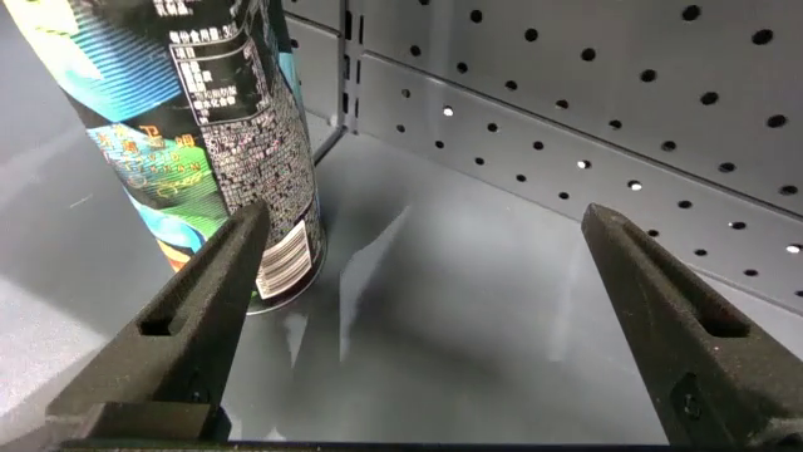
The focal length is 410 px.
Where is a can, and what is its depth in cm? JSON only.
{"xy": [171, 69], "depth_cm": 10.1}
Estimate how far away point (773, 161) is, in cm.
15.9
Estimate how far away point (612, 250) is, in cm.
10.6
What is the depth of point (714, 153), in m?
0.167
